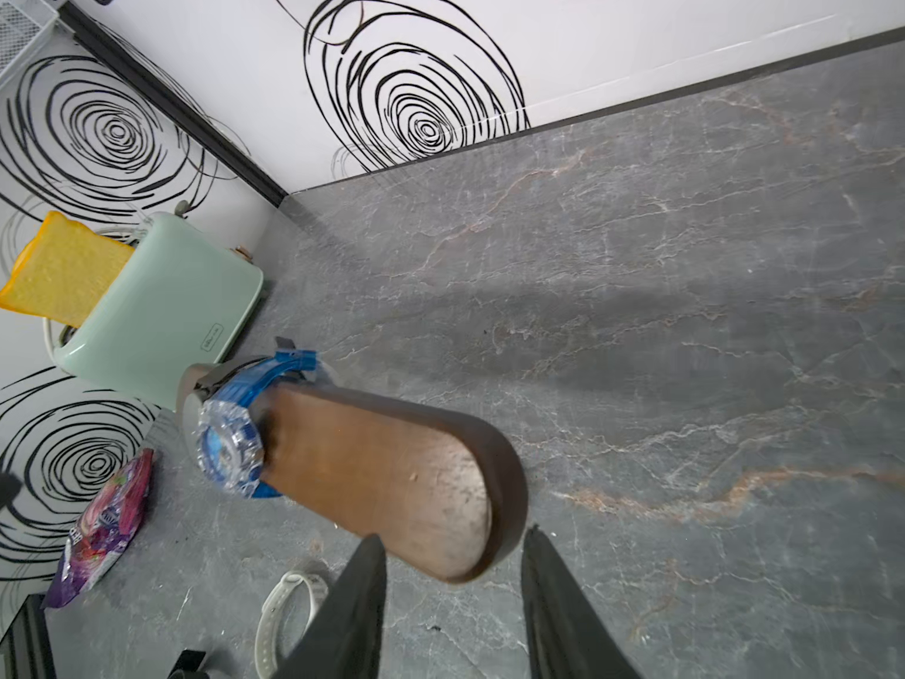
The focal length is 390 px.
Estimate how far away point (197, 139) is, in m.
0.71
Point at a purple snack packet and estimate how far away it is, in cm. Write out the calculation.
Pixel: (99, 536)
Endpoints: (80, 515), (125, 548)
Size in pixels = √((125 − 80)² + (548 − 515)²) = 56 px
Physical size ≈ 7.2 cm
Distance = focal length × physical size ÷ size in pixels = 390 × 7.2 ÷ 56 = 50.1 cm
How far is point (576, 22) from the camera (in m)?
0.36
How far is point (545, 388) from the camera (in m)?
0.29
